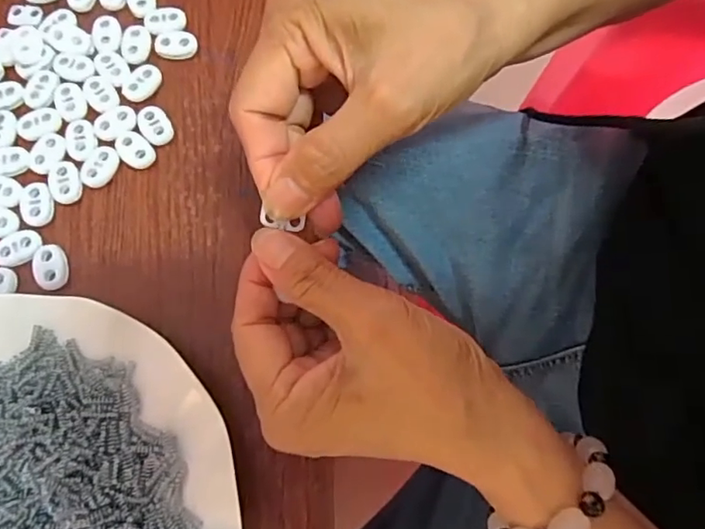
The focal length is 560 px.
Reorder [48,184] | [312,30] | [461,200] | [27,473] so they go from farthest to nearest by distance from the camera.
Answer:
1. [461,200]
2. [48,184]
3. [27,473]
4. [312,30]

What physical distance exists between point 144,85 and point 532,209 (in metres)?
0.26

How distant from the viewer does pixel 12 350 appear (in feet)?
0.78

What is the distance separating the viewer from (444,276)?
0.41 meters

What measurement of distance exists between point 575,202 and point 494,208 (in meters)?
0.06

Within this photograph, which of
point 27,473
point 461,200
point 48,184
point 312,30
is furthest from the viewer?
point 461,200

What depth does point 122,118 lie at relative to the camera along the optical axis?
281 mm

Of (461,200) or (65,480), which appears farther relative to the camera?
(461,200)

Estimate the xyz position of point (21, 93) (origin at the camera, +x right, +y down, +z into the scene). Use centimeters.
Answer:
(-17.6, -9.1, 28.5)

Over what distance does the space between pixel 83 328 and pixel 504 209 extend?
26.5 cm

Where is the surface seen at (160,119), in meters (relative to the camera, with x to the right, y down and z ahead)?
(-0.100, -0.075, 0.283)

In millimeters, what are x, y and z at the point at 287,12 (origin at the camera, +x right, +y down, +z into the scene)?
(-23, -90, 197)

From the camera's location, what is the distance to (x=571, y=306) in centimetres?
37.0

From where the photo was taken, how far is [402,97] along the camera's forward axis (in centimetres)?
19.3

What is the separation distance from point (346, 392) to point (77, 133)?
0.653 ft

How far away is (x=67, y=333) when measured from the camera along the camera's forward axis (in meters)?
0.24

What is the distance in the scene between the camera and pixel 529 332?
1.275ft

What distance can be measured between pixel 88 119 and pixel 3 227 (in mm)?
69

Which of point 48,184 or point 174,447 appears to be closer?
point 174,447

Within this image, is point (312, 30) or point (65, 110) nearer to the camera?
point (312, 30)

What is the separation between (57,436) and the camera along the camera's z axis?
8.87 inches

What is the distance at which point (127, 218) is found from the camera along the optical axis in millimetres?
275

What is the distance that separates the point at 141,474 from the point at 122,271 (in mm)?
96
